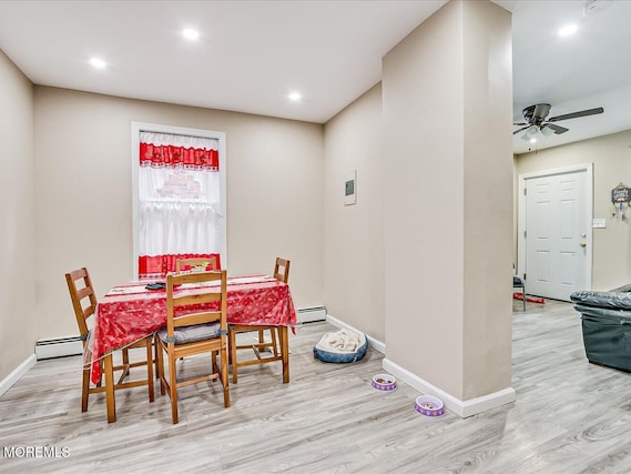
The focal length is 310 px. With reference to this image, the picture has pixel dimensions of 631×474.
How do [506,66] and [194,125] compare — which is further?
[194,125]

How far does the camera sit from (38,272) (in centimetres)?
305

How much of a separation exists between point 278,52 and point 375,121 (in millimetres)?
1148

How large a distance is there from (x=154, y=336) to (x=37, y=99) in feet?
8.86

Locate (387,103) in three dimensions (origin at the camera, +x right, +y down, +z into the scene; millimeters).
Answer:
(612, -1132, 2656)

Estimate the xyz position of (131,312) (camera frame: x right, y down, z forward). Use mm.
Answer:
(-1235, 506, 2078)

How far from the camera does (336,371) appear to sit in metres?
2.75

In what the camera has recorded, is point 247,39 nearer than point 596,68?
Yes

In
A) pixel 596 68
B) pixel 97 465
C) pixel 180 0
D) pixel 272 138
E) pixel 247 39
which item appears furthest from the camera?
pixel 272 138

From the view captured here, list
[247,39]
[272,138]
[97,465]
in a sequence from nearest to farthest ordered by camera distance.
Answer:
1. [97,465]
2. [247,39]
3. [272,138]

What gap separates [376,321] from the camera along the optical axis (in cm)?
319

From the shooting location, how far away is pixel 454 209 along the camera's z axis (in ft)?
6.76

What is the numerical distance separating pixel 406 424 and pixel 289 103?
330 cm

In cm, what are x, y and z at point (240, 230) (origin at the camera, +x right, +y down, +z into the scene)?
(-93, -8, 384)

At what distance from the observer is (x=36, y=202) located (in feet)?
9.96

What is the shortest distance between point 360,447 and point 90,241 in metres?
3.19

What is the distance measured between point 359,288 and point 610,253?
4.20 m

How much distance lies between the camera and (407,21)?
2256 mm

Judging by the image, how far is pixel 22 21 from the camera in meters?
2.16

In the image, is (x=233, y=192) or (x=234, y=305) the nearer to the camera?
(x=234, y=305)

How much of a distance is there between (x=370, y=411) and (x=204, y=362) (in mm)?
1629

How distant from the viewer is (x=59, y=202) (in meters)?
3.11

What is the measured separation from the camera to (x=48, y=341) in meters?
3.04
